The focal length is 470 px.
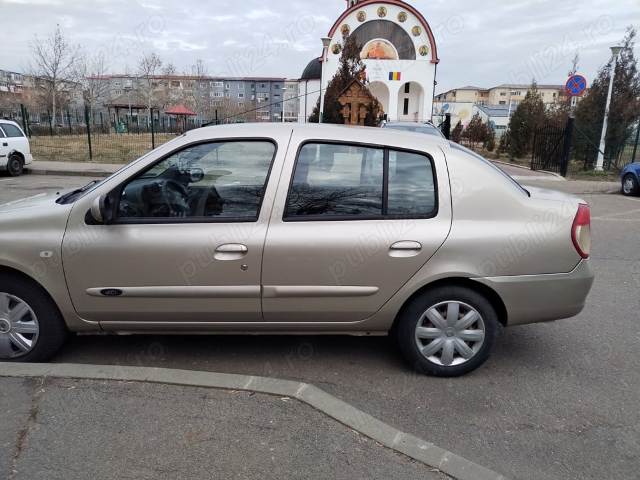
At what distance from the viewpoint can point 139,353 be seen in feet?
12.1

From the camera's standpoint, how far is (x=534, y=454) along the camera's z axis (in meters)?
2.61

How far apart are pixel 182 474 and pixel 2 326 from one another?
192 cm

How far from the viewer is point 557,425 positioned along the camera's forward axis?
2895 millimetres

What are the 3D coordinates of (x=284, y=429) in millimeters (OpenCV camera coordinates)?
(-200, 1069, 2674)

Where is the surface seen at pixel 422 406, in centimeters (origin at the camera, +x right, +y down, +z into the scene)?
(66, 107, 305)

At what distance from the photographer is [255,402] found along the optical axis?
291 centimetres

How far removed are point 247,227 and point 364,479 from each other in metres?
1.65

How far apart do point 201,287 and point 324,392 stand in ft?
3.50

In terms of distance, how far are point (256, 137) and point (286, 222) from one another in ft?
2.13

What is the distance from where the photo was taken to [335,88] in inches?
901

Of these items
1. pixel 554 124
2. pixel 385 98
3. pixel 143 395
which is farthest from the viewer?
pixel 385 98

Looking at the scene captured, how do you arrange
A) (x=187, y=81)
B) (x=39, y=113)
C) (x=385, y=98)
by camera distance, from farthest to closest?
(x=187, y=81), (x=385, y=98), (x=39, y=113)

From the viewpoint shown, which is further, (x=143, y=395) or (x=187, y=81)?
(x=187, y=81)

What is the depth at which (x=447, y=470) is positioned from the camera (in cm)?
239

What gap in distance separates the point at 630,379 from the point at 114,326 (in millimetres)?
3702

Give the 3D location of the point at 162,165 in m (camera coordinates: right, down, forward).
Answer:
(-1.09, -0.52, 3.31)

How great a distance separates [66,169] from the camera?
16094 mm

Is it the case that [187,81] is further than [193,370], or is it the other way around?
[187,81]

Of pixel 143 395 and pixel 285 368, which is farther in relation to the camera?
pixel 285 368

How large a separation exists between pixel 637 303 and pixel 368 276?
136 inches

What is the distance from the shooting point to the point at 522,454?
2.61m

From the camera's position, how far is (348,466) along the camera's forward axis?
2414 mm
